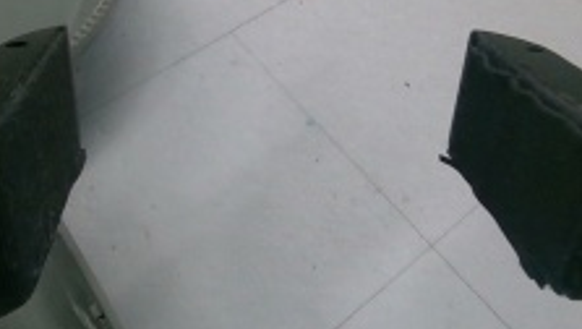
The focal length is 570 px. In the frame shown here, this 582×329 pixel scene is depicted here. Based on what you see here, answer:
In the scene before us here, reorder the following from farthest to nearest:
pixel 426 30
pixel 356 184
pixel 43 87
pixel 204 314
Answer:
pixel 426 30 → pixel 356 184 → pixel 204 314 → pixel 43 87

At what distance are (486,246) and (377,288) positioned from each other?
35 millimetres

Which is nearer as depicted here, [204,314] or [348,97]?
[204,314]

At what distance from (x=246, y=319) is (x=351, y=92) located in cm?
7.9

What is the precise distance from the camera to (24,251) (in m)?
0.08

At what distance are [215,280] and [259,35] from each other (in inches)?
3.31

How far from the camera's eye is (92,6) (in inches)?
6.50

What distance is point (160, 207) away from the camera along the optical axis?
0.16m

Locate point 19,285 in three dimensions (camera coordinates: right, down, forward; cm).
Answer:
(-4.0, 1.8, 8.0)

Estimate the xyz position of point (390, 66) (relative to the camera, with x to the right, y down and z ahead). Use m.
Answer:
(0.033, -0.033, 0.191)

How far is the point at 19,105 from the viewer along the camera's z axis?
0.254ft

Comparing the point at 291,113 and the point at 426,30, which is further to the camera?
the point at 426,30

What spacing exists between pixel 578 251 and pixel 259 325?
0.09 metres

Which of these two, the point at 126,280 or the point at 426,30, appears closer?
the point at 126,280

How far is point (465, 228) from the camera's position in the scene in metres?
0.17

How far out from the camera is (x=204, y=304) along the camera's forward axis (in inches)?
5.86

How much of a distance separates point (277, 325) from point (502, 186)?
7.3 centimetres

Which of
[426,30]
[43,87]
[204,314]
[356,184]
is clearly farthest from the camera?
[426,30]

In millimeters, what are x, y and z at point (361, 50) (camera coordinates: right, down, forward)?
(23, -38, 192)

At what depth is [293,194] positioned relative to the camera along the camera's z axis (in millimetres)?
166

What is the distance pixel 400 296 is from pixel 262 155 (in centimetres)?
5.5

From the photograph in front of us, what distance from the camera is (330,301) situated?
6.06 inches

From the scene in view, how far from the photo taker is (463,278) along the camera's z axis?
16.2 centimetres
